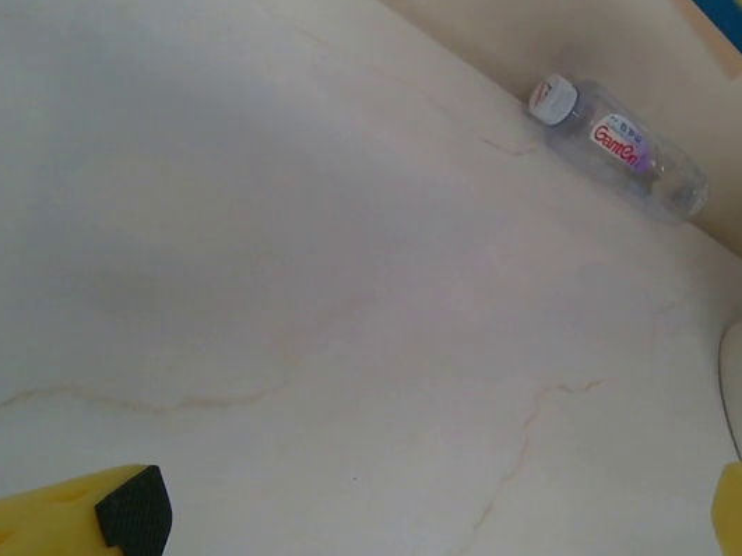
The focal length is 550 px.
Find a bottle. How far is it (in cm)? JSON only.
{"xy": [591, 130], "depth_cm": 39.3}
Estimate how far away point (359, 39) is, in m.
0.330
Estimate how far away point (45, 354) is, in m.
0.171
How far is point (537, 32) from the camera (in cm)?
38.4
